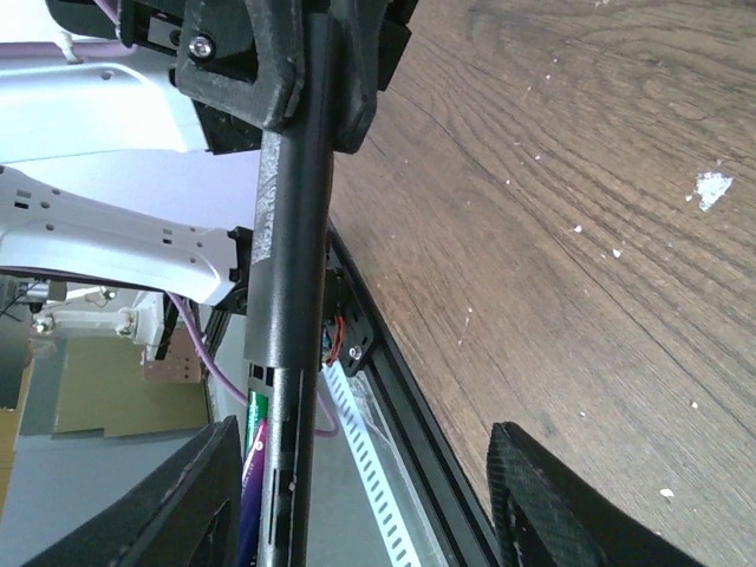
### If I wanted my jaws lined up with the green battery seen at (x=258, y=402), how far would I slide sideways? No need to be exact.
left by 3 centimeters

